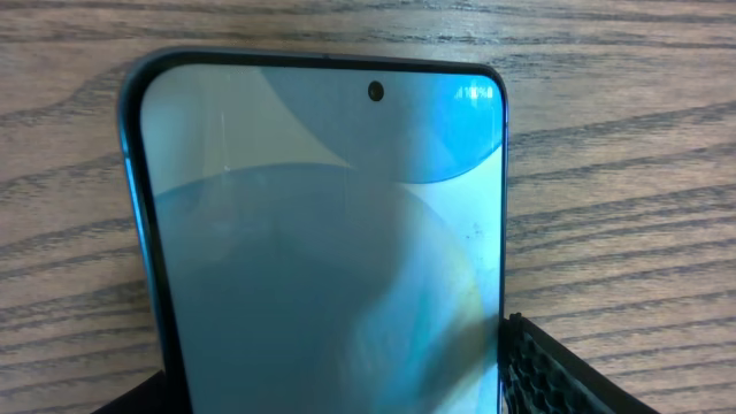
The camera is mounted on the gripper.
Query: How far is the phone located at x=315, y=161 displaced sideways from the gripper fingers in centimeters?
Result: left by 0.9 cm
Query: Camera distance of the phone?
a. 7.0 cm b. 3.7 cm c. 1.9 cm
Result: a. 7.0 cm
